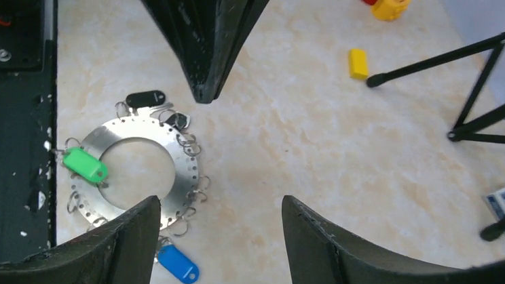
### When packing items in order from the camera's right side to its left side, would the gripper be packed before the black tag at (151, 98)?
yes

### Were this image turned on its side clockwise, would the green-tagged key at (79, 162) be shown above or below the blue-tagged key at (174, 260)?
above

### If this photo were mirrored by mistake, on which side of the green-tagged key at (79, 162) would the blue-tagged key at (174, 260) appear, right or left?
left

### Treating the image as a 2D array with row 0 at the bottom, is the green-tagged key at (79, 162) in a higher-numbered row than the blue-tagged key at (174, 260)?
yes

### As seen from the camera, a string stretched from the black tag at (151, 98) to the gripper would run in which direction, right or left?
right

